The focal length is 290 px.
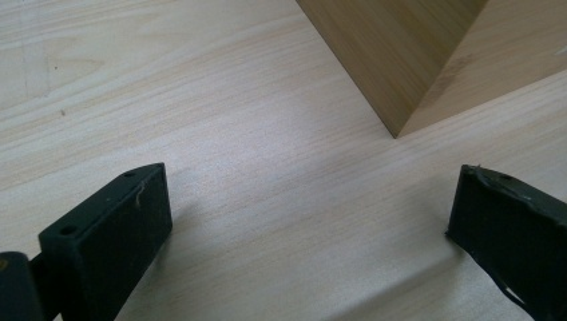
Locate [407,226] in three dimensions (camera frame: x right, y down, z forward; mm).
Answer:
(40, 21, 94)

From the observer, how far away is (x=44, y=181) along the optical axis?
10.3 cm

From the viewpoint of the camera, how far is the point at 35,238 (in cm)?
9.4

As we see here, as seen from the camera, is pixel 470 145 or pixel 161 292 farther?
pixel 470 145

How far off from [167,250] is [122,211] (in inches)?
1.30

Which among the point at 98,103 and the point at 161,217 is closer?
the point at 161,217

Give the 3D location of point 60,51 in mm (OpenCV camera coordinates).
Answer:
(-103, -51, 133)

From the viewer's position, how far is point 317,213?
0.097 m

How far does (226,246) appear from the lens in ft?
0.303

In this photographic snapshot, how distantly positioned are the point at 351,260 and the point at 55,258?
0.074m

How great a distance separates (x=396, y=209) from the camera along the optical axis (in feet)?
0.319

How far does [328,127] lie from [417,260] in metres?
0.055

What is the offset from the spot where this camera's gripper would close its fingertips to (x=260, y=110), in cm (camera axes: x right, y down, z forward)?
(-1.9, -2.8, 0.3)

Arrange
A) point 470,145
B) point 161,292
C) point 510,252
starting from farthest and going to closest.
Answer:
point 470,145
point 161,292
point 510,252

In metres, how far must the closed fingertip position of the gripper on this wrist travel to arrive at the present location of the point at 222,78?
0.057

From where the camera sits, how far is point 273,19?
14.1 cm

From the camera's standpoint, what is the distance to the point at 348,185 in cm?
10.1

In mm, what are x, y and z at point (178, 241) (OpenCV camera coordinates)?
(-34, 26, 93)

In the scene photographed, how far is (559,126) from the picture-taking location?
0.111m

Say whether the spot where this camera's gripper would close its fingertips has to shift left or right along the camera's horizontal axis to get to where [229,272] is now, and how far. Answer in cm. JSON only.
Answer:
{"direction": "left", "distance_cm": 2.6}

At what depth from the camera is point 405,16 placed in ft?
0.268

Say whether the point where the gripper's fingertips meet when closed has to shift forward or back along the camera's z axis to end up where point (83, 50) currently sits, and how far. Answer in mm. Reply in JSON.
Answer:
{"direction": "forward", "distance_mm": 20}

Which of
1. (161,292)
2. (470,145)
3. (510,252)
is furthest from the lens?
(470,145)

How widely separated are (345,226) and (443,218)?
33 mm

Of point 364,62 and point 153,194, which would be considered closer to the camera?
point 153,194

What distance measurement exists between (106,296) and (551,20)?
0.131 meters
